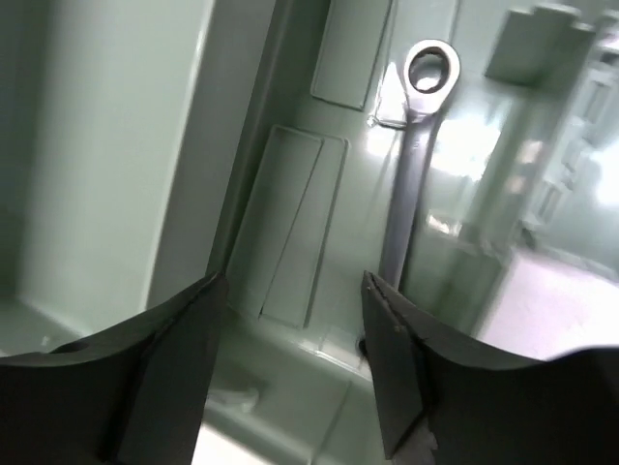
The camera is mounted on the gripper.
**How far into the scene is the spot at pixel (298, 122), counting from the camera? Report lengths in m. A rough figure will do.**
0.30 m

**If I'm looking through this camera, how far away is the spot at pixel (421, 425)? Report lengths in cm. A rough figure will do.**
7 cm

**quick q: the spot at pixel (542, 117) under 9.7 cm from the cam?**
no

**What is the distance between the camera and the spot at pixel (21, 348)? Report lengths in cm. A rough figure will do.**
21 cm

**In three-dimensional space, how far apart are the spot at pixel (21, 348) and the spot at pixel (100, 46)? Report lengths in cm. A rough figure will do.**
17 cm

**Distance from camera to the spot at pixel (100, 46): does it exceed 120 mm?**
yes

